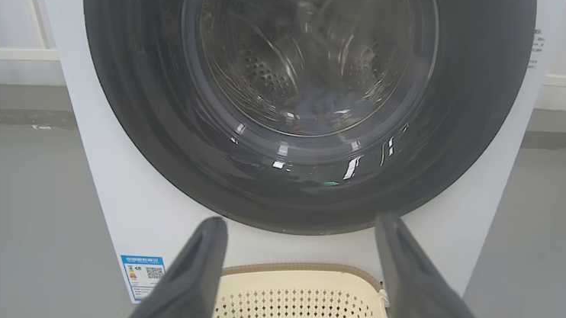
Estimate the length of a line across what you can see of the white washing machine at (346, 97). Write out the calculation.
Real size ≈ 55.6 cm
Endpoints: (71, 97), (535, 97)
Size in pixels = 535 - 71 = 464 px
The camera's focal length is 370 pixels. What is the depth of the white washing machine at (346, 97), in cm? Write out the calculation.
Distance = focal length * real size / size in pixels = 370 * 55.6 / 464 = 44.3 cm
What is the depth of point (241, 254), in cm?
55.5
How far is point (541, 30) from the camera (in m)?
0.416
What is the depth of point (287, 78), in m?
0.469
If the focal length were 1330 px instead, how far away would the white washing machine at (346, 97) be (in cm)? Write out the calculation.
Distance = focal length * real size / size in pixels = 1330 * 55.6 / 464 = 159.4 cm
